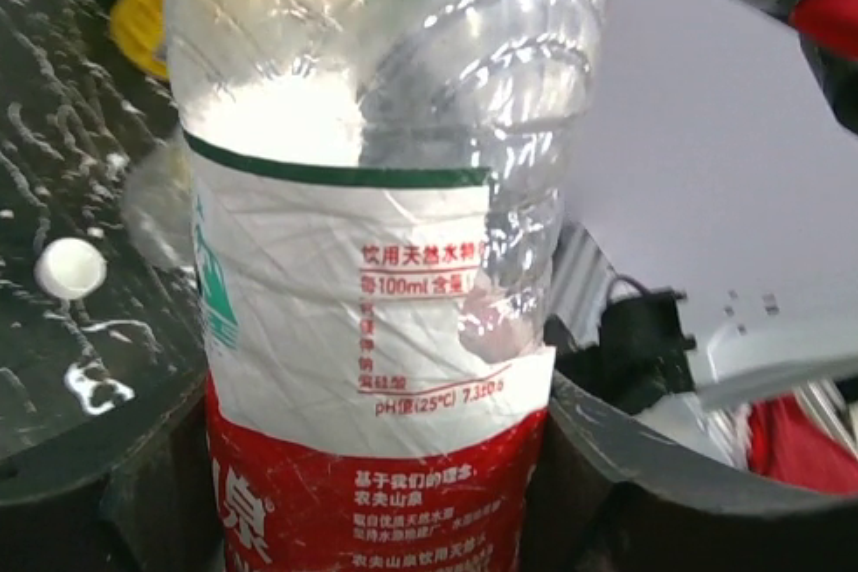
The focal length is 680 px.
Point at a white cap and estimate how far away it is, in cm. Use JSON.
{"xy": [70, 270], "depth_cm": 36.2}
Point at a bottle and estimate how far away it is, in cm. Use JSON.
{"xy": [385, 4], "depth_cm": 6.9}
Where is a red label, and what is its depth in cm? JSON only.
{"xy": [373, 564], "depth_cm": 8.9}
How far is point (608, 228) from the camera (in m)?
0.891
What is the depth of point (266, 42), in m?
0.072
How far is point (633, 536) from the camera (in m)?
0.067
